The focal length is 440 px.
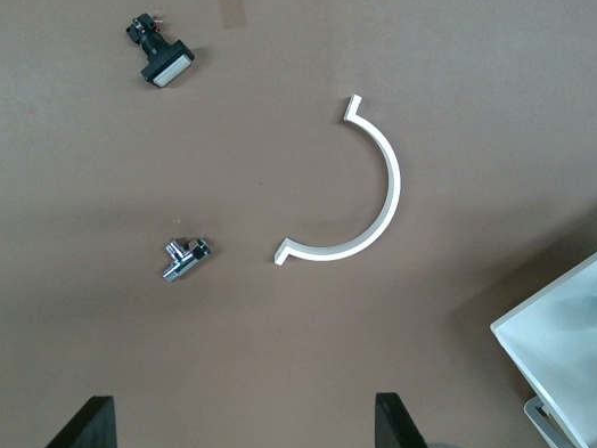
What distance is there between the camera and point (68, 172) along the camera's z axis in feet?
1.532

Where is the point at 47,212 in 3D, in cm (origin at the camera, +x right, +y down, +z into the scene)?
(-27.9, -1.3, 47.6)

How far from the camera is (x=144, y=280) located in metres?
0.498

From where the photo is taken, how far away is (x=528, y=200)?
1.629 feet

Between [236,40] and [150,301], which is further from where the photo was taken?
[150,301]

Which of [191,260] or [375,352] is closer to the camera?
[191,260]

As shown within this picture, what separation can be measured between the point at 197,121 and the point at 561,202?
0.405 meters

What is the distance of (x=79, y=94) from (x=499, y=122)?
0.441m

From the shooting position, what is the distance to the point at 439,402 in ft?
1.802

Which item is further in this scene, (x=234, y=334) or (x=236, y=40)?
(x=234, y=334)

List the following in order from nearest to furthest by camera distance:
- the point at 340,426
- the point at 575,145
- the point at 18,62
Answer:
the point at 18,62
the point at 575,145
the point at 340,426

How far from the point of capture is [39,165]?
464mm

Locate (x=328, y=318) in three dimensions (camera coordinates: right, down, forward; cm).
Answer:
(3.5, 11.1, 51.8)

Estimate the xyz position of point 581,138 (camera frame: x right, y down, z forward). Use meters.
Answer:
(0.300, -0.090, 0.484)

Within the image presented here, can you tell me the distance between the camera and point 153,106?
0.456 m

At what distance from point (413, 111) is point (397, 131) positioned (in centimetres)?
2.6

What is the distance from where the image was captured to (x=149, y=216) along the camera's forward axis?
0.482m

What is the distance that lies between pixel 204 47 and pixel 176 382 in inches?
15.19

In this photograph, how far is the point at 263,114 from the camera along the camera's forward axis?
46.4 centimetres

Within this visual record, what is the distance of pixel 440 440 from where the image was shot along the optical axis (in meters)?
0.562

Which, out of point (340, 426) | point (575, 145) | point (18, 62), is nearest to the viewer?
point (18, 62)

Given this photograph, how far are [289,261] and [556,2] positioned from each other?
37.4 centimetres

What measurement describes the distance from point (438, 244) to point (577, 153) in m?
0.173
